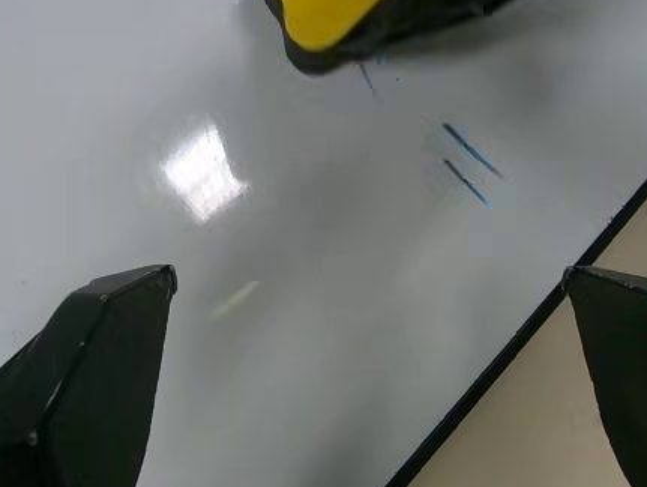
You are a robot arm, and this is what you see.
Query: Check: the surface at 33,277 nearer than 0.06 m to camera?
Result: no
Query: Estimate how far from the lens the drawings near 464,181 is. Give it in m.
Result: 0.183 m
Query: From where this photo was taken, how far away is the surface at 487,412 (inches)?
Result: 6.5 in
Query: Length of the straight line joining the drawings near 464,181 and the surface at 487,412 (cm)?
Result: 6.9 cm
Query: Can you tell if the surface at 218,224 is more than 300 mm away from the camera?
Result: no
